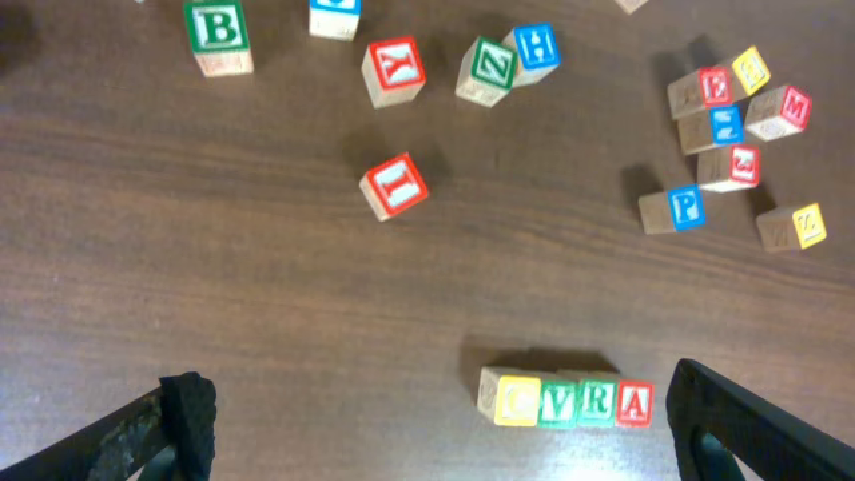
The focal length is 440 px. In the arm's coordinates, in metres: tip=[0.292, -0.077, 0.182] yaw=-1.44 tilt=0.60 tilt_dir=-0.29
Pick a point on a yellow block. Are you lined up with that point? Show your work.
Yellow block: pixel (517, 400)
Going straight down, the gripper lands at: (344, 317)
Offset right in the image ≈ 0.108 m
Offset up in the image ≈ -0.053 m
Image right, in the arm's axes = (cos(yaw), sin(yaw)) = (cos(-1.44), sin(-1.44)) = (0.130, -0.991)
Image up, in the arm's axes = (-sin(yaw), cos(yaw)) = (0.991, 0.130)
Move = offset right * image right + offset up * image up = 0.108 * (0.130, -0.991) + (-0.053) * (0.991, 0.130) = (-0.038, -0.114) m
Target = tip + move = (0.292, -0.077) + (-0.038, -0.114) = (0.254, -0.191) m
Distance to move = sqrt((-0.038)^2 + (-0.114)^2) = 0.120 m
Lined up (within 0.02 m)? 0.120 >= 0.02, so no
